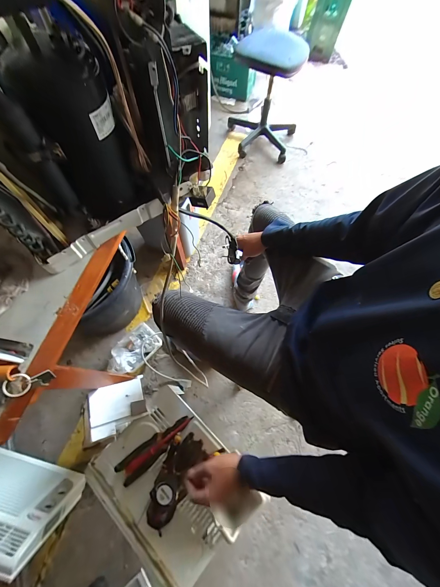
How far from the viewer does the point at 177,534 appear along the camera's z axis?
61.3cm

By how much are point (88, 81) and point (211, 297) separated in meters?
0.96

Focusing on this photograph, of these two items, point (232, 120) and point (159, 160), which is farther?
point (232, 120)

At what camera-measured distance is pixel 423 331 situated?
0.675ft

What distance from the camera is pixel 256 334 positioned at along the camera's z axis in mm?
541

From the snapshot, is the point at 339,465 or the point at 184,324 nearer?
the point at 339,465

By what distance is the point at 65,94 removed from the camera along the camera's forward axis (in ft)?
0.84

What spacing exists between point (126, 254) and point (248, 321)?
554 millimetres

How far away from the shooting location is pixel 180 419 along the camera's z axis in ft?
2.35

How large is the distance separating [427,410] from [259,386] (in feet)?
1.15

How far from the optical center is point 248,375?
519mm

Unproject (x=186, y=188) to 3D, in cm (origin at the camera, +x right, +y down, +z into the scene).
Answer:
(-6.6, -20.8, 44.4)

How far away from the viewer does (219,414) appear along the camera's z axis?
0.98 metres

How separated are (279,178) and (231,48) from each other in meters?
1.19

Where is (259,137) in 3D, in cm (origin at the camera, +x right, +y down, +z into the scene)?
(27.7, -110.2, 158.7)

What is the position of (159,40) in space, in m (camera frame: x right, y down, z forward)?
(-0.066, -0.274, 0.244)

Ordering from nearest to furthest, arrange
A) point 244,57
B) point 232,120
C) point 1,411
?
point 1,411 → point 244,57 → point 232,120

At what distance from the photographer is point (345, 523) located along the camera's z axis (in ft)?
1.14

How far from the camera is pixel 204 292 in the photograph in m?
1.19

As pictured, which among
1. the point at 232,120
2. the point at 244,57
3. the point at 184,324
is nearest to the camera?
the point at 184,324

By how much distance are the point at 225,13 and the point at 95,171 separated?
2.35 metres

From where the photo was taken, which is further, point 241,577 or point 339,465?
point 241,577

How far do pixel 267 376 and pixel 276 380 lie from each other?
0.071 ft
